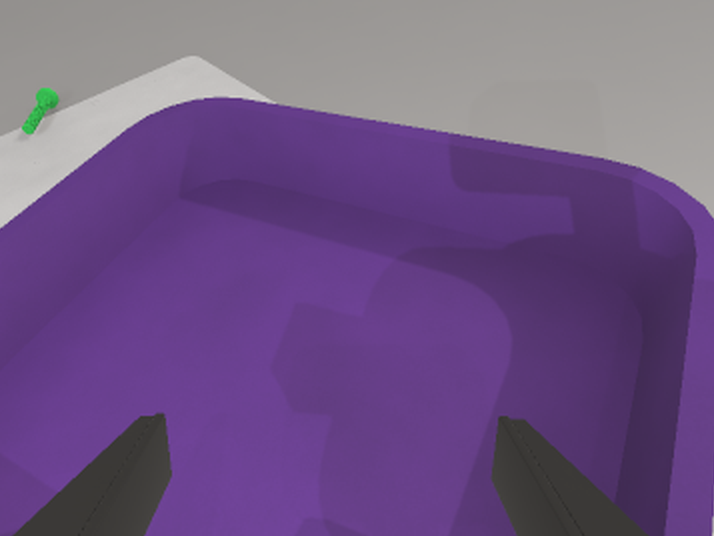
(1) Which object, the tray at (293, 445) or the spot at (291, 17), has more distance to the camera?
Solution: the spot at (291, 17)
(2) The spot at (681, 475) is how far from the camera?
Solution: ~3.6 in
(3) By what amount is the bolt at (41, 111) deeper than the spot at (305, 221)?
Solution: ~3.0 in
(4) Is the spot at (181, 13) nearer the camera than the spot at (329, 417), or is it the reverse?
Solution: the spot at (329, 417)
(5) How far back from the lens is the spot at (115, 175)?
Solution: ~7.2 in
